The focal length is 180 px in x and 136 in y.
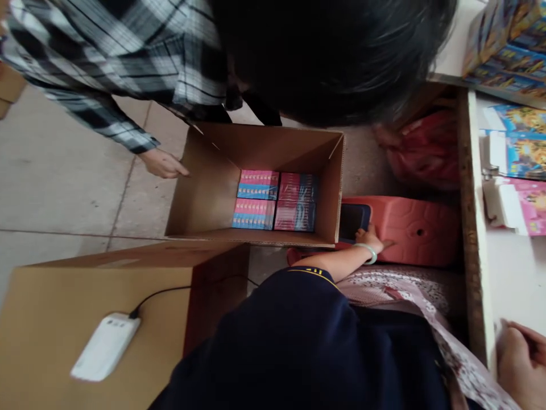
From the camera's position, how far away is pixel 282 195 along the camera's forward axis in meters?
0.904

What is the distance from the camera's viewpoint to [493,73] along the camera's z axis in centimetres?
25.6

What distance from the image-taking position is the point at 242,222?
943 mm

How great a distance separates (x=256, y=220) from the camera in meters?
0.933

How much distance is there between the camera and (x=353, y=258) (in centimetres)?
37.6

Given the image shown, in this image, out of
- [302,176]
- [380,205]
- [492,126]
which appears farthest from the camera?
[302,176]

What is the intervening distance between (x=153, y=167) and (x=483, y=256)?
72.6 centimetres

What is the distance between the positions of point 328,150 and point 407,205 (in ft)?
1.137

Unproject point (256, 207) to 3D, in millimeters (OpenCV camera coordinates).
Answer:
(-78, 19, 938)

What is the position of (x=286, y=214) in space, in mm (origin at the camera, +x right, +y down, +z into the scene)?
(73, 62, 912)

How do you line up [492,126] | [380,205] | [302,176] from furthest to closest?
[302,176]
[380,205]
[492,126]

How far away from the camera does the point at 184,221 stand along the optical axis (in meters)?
0.551

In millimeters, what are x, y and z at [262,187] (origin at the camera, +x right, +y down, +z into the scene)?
(-46, -121, 934)

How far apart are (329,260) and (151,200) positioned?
1.254 metres

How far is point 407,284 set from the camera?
0.351 m

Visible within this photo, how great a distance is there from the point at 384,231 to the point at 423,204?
0.179 m

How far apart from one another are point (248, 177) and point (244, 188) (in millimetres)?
81

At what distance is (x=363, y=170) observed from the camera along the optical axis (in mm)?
1051

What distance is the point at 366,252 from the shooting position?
0.414m

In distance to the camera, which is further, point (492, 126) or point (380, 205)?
point (380, 205)

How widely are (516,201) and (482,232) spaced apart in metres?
0.086

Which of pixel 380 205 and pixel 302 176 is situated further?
pixel 302 176
